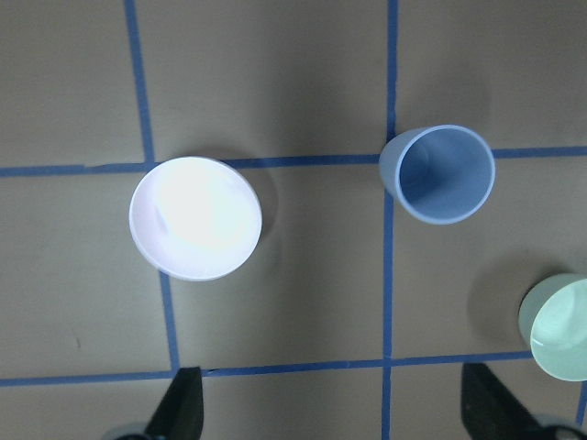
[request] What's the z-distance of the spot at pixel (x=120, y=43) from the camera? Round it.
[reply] About 39 centimetres.
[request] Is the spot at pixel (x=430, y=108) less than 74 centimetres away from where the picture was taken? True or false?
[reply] true
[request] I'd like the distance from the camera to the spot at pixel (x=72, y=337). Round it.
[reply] Depth: 46 centimetres.
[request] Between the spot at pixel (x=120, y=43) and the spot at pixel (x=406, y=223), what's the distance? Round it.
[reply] Approximately 33 centimetres.
